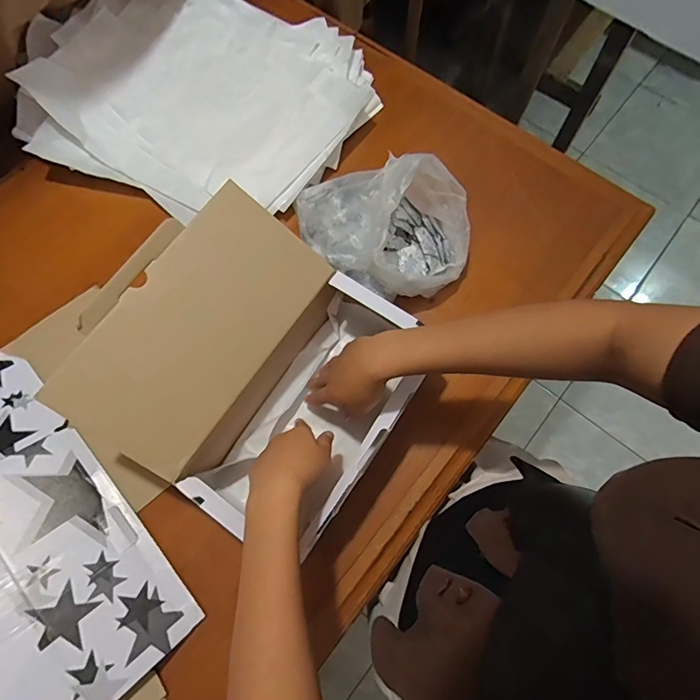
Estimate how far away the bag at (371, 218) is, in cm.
56.0
